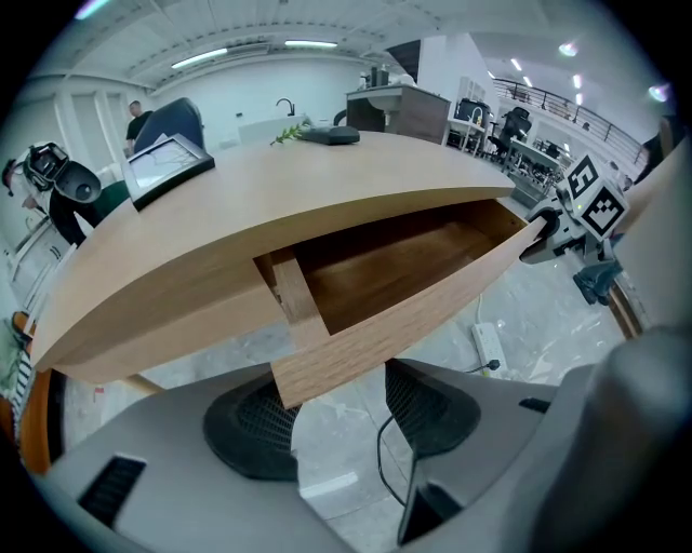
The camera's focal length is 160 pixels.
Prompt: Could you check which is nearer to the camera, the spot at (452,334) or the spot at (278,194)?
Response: spot at (278,194)

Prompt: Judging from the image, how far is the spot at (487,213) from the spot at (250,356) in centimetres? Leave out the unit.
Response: 65.2

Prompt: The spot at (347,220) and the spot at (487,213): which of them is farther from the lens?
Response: spot at (487,213)

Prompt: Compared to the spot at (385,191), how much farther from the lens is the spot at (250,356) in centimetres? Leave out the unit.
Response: 33.8

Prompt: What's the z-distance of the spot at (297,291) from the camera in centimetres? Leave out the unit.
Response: 8.1

